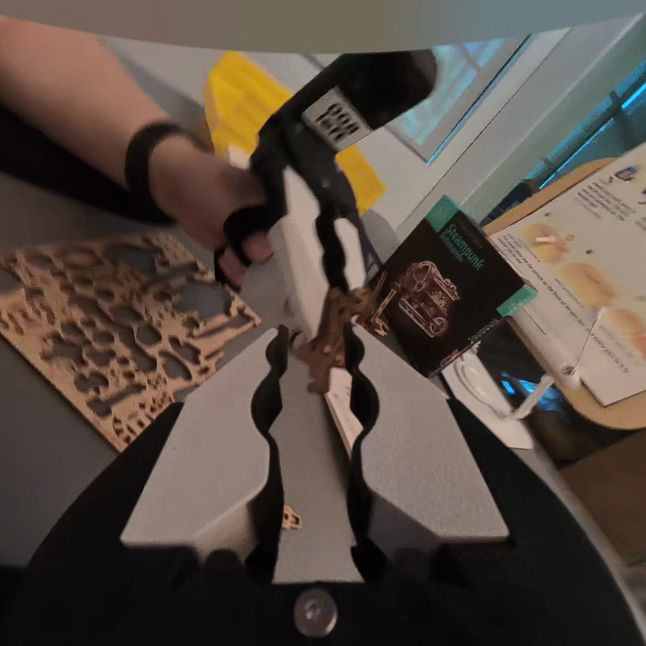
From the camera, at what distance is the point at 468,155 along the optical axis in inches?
135.33

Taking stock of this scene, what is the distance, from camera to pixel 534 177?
3.937 metres

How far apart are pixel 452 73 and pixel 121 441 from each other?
3.698 meters

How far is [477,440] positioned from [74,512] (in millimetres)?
84

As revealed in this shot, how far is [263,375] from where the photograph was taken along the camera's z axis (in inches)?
4.05

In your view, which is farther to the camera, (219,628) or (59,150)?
(59,150)

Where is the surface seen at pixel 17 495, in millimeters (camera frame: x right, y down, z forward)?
(-144, 82, 162)

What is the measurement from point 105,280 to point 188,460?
0.842 ft

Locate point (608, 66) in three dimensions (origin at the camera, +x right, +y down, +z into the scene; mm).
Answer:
(2165, -1915, 2998)

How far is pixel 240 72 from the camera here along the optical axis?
665 millimetres

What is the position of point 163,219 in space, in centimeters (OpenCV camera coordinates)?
(-16.1, -10.1, 37.7)

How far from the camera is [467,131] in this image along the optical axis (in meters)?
3.368

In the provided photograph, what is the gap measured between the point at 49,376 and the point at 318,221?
0.185 metres

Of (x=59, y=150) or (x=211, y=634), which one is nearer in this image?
(x=211, y=634)

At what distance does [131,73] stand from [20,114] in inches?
13.71

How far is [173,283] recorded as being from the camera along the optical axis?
32.7 centimetres

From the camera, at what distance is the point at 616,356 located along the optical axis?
1.305ft

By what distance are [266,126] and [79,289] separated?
0.170 meters

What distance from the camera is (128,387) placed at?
0.768 ft

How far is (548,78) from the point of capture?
10.016ft
